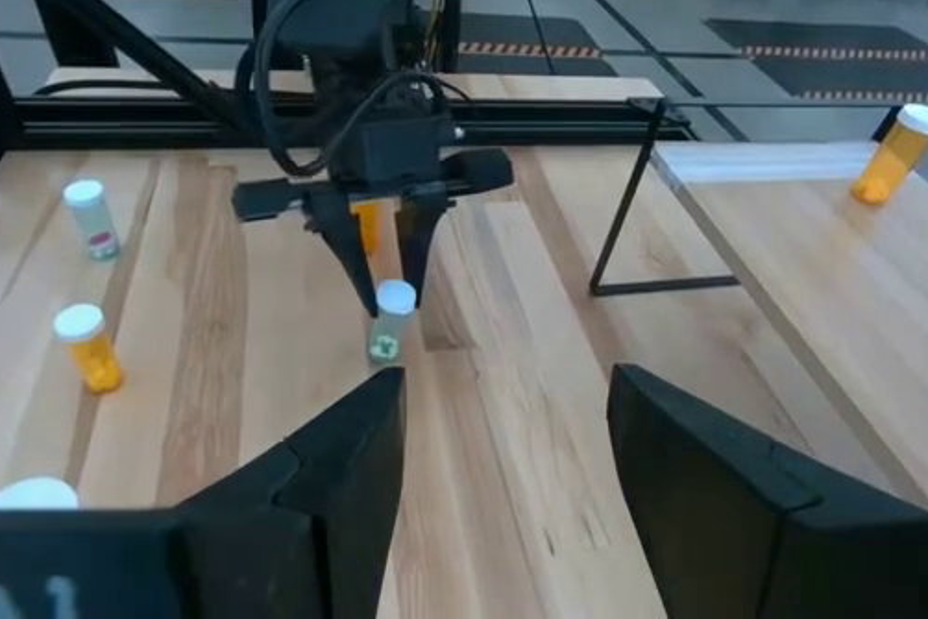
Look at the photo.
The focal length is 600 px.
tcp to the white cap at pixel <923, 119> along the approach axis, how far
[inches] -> Approximately 11.0 in.
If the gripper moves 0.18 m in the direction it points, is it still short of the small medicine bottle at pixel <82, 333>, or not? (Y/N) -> Y
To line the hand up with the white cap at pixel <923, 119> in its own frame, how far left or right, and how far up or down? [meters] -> The in-plane displacement from the gripper axis to the white cap at pixel <923, 119> amounts to 0.273 m to the right and 0.026 m up.
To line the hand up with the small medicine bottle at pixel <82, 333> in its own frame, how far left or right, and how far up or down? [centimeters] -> Aligning the claw with the small medicine bottle at pixel <82, 333> in the gripper frame takes 23.4 cm to the left and 9.4 cm down.
